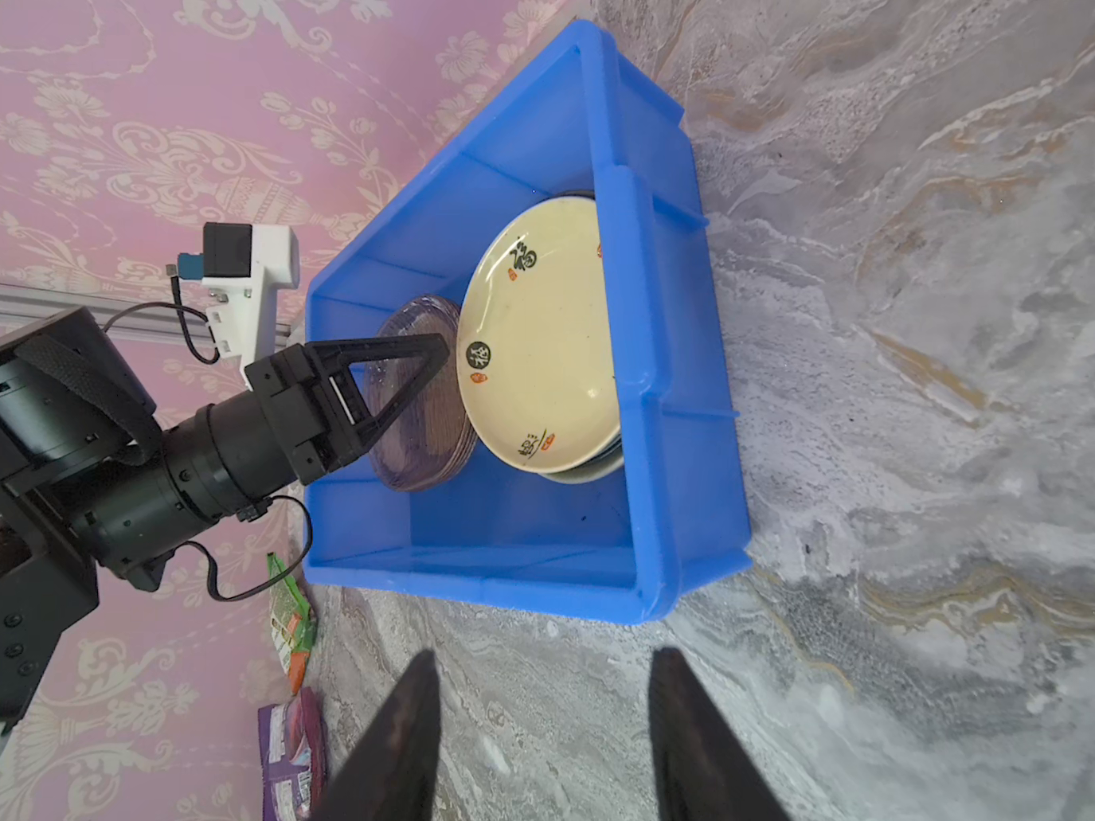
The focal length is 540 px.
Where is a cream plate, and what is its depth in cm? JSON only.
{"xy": [534, 337], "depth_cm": 34.6}
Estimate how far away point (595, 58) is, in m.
0.234
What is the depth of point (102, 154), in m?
0.505
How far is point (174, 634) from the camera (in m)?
0.710
